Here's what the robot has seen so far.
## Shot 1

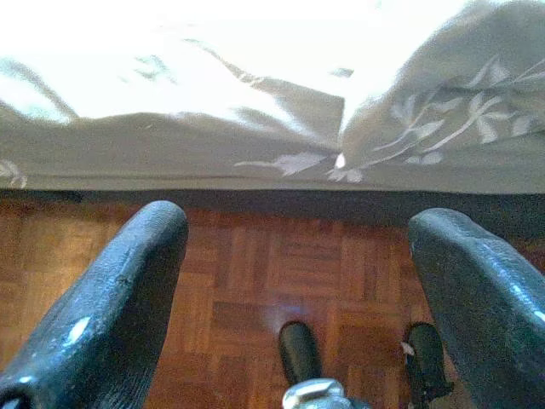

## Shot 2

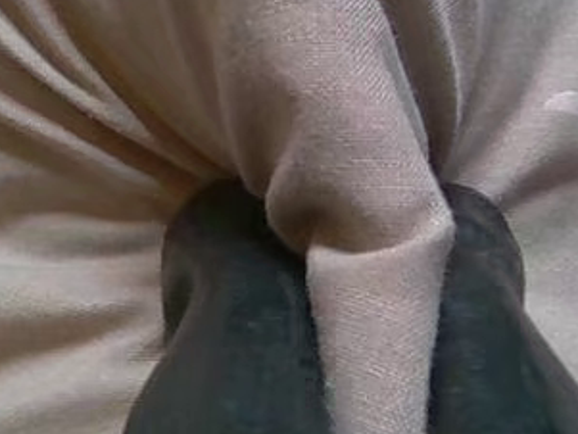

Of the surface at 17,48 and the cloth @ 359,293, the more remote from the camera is the surface at 17,48.
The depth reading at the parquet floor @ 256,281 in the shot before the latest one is 75.3 cm.
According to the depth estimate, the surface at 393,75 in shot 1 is 26.1 cm from the camera.
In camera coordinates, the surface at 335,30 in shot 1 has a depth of 31.2 cm.
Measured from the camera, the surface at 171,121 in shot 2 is 9.5 cm away.
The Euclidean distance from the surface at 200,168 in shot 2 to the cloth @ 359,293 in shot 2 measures 4.1 cm.
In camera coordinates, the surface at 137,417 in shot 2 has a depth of 6.2 cm.
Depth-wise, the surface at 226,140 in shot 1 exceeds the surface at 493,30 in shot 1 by 12.7 cm.
